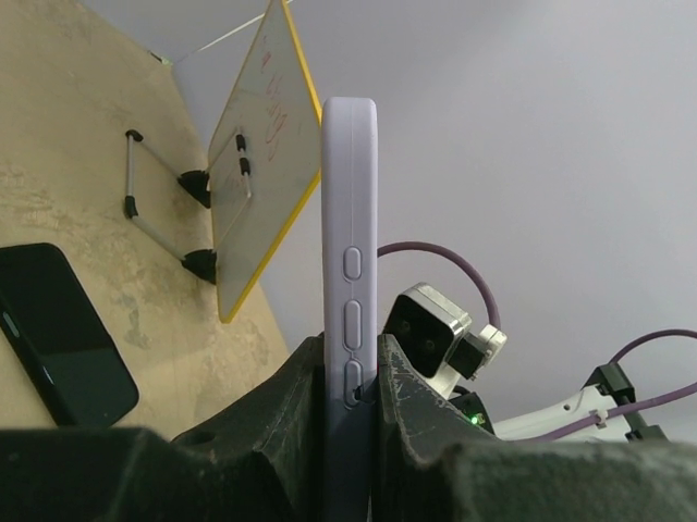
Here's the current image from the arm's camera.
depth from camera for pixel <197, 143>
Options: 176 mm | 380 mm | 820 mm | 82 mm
820 mm
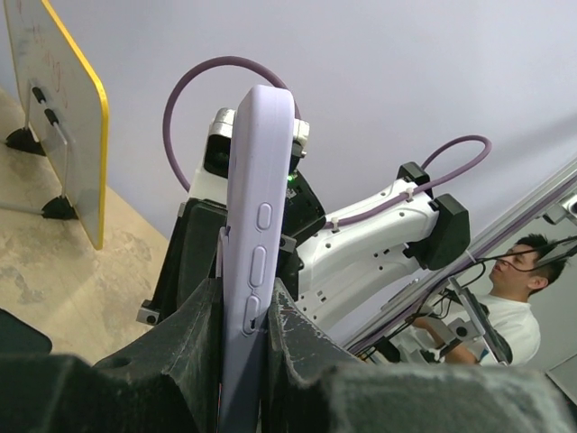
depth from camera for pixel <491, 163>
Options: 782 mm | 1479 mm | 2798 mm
782 mm
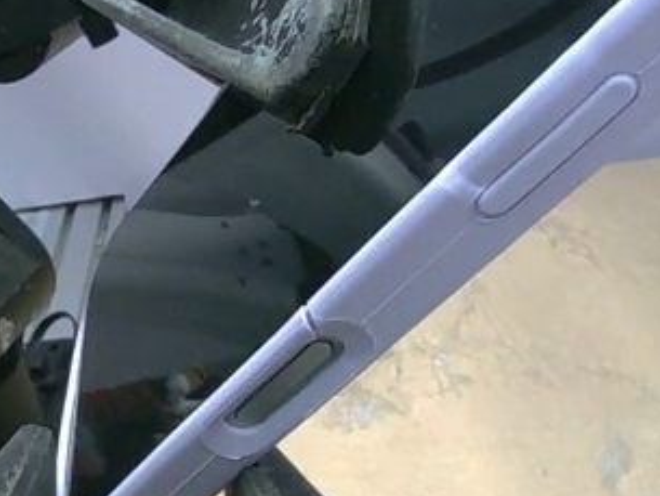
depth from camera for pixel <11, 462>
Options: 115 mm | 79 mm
115 mm
